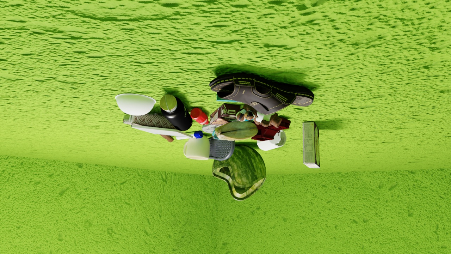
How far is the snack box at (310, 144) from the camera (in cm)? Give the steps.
Opposite edges: (310, 121), (311, 168)
True size across the view: about 16.4 cm
Apparent size = sqrt((311 - 310)^2 + (168 - 121)^2) = 47 px
Focal length: about 320 px
Distance = focal length * true size / apparent size = 320 * 16.4 / 47 = 111.7 cm
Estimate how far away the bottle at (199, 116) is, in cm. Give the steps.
Opposite edges: (191, 109), (207, 124)
True size across the view: about 6.7 cm
Apparent size = sqrt((207 - 191)^2 + (124 - 109)^2) = 22 px
Distance = focal length * true size / apparent size = 320 * 6.7 / 22 = 97.5 cm
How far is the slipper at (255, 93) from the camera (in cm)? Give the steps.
Opposite edges: (210, 82), (307, 106)
True size across the view: about 22.8 cm
Apparent size = sqrt((307 - 210)^2 + (106 - 82)^2) = 100 px
Distance = focal length * true size / apparent size = 320 * 22.8 / 100 = 73.0 cm
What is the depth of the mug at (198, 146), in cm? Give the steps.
Opposite edges: (183, 148), (209, 148)
True size across the view: about 11.2 cm
Apparent size = 209 - 183 = 26 px
Distance = focal length * true size / apparent size = 320 * 11.2 / 26 = 137.8 cm
